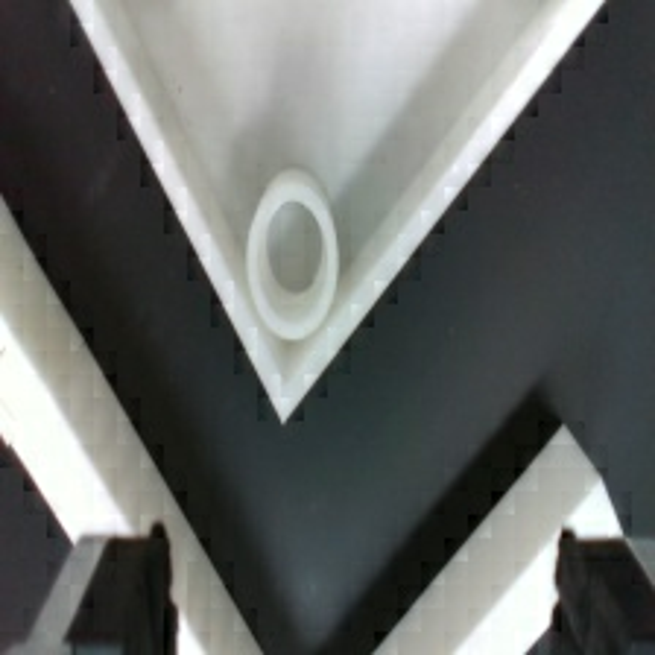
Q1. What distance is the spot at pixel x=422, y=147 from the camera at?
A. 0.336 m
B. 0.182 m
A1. B

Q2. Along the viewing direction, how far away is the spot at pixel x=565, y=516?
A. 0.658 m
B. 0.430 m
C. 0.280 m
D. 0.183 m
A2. D

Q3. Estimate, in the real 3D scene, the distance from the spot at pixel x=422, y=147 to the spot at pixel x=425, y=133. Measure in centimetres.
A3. 0.3 cm

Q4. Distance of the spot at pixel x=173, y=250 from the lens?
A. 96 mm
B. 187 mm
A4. B

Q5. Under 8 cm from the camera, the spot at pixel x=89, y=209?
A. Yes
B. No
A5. B

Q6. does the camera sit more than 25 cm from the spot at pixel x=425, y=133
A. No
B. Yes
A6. A

